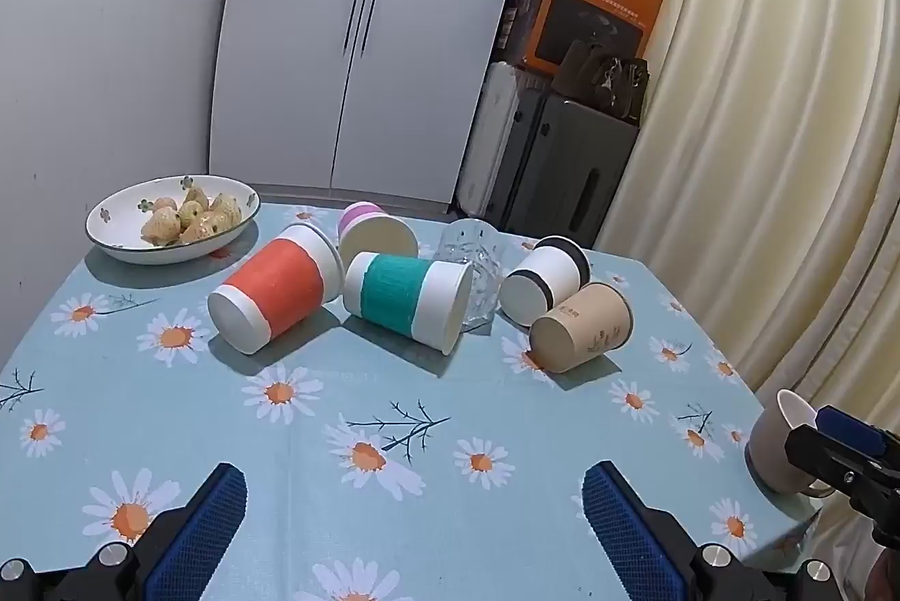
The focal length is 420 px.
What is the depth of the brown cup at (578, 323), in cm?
36.8
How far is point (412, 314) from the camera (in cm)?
31.6
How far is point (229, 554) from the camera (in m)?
0.186
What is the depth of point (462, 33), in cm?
122.0
